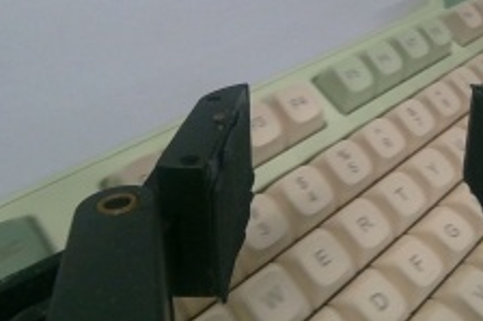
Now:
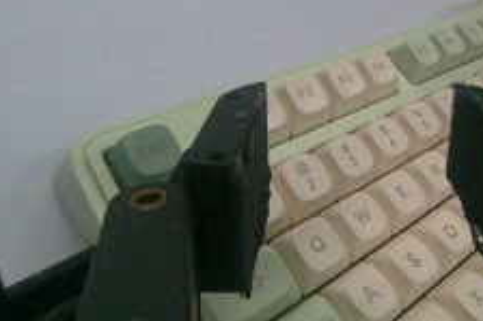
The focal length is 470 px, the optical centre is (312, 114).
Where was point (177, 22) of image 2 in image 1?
[79, 53]
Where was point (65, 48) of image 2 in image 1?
out of view
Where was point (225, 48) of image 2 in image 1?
[135, 80]
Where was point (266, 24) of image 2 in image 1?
[185, 45]
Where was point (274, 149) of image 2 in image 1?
hidden
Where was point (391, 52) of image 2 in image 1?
[318, 78]
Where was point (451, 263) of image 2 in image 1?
out of view
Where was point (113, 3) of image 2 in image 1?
[1, 37]
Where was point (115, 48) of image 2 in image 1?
[1, 94]
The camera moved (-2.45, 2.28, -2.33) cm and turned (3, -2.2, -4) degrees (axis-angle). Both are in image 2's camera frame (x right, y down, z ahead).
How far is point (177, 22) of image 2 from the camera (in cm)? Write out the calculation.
Match in image 1: (79, 53)
Lens distortion: small
Without the rotation = (79, 53) rotated by (-3, 2.2, 4) degrees = (106, 64)
Shift in x = 106 - 177 = -71 px
Pixels from centre = 106 - 312 = -206 px
Depth = (focal length × move right - pixels from centre × move ahead) / shift = (470 × (-2.45) - (-206) × (-2.33)) / (-71) = (-1151.5 - 479.98) / (-71) = -1631.48 / (-71) = 23.0 cm
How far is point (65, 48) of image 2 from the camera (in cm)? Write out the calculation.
Match in image 1: out of view, so can't triangulate
Depth by eye ≈ 19.8 cm
